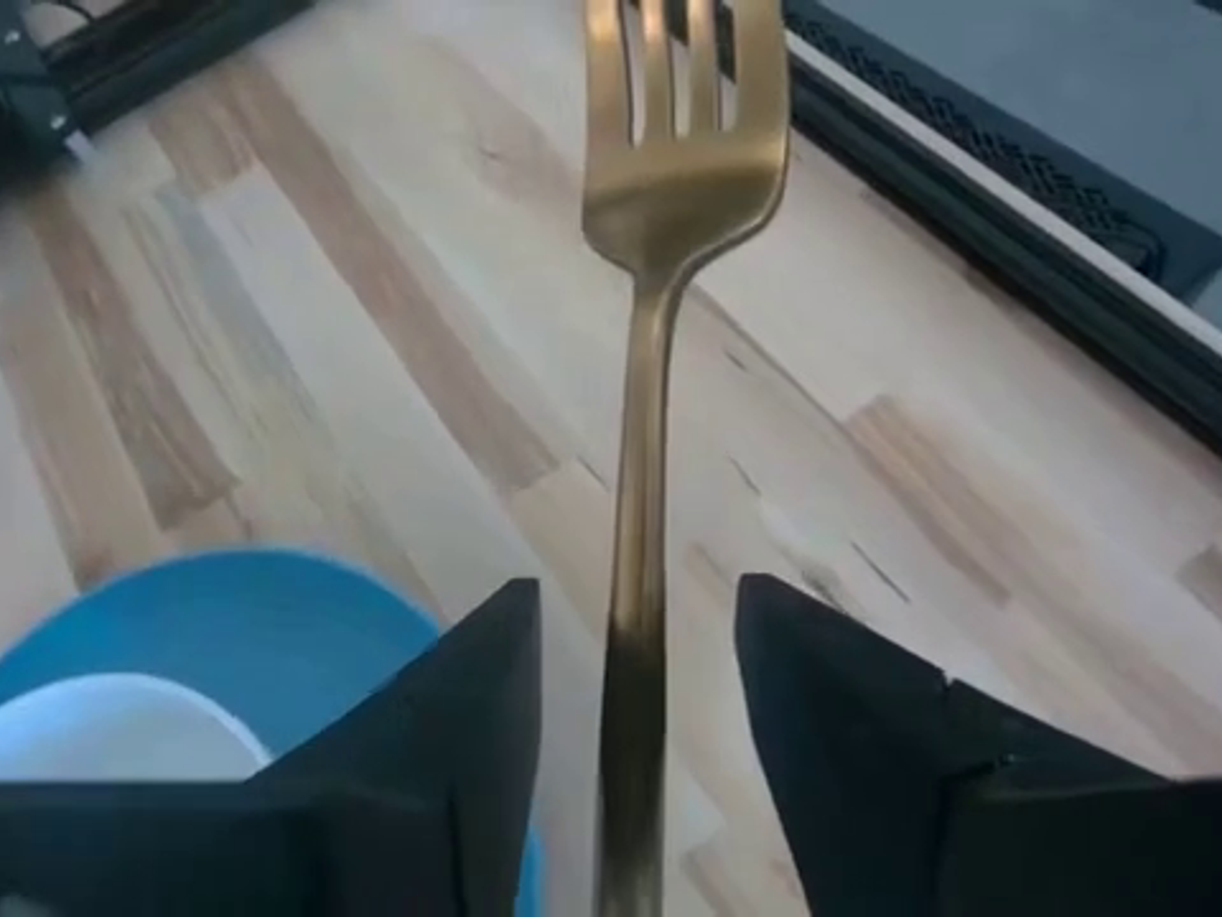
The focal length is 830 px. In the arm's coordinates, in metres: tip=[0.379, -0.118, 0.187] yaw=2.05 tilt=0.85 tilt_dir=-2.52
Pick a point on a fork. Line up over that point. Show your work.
Fork: at (681, 187)
Spot straight below the gripper: (644, 605)
Offset right in the image ≈ 0.008 m
Offset up in the image ≈ 0.044 m
Image right, in the arm's axes = (cos(yaw), sin(yaw)) = (cos(2.05), sin(2.05)) = (-0.461, 0.887)
Image up, in the arm's axes = (-sin(yaw), cos(yaw)) = (-0.887, -0.461)
Move = offset right · image right + offset up · image up = 0.008 · (-0.461, 0.887) + 0.044 · (-0.887, -0.461) = (-0.043, -0.013) m
Target = tip + move = (0.379, -0.118) + (-0.043, -0.013) = (0.336, -0.131) m
Distance to move = √((-0.043)² + (-0.013)²) = 0.045 m
Lined up before the move (within 0.02 m)? 0.045 ≥ 0.02, so no
